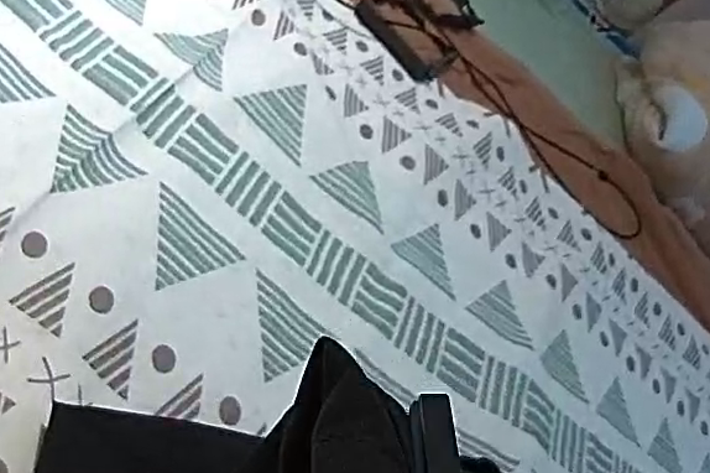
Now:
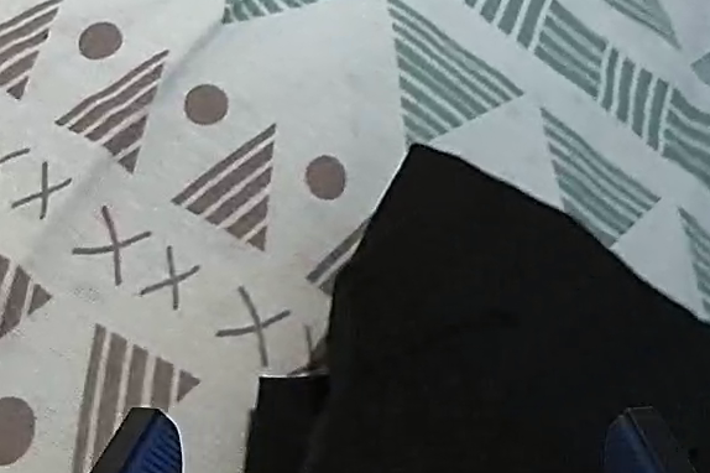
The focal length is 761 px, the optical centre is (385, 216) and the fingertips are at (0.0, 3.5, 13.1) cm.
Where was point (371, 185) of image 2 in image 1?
[128, 308]
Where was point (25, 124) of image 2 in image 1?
out of view
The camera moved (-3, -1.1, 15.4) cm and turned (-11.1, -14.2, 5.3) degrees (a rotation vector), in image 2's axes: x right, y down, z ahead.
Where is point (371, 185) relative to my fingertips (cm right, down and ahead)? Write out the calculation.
Match in image 1: (128, 308)
Lens distortion: too large to triangulate
Depth by eye ≈ 25.1 cm
Right of the camera = (x − centre x) × depth / focal length = (371 − 385) × 25.1 / 761 = -0.5 cm
Down from the camera = (y − centre y) × depth / focal length = (185 − 216) × 25.1 / 761 = -1.0 cm
From the fingertips = (right, down, depth) − fingertips = (-0.5, -1.0, 25.1) − (0.0, 3.5, 13.1) = (-0.5, -4.5, 12.0) cm
Between the fingers? no
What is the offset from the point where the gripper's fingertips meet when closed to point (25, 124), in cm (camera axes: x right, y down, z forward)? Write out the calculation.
Match in image 1: out of view, so can't triangulate
Depth by eye ≈ 20.6 cm
Right of the camera ≈ -10.6 cm
Down from the camera ≈ -2.7 cm
From the fingertips = (right, down, depth) − fingertips = (-10.6, -2.7, 20.6) − (0.0, 3.5, 13.1) = (-10.6, -6.2, 7.5) cm
Between the fingers? no
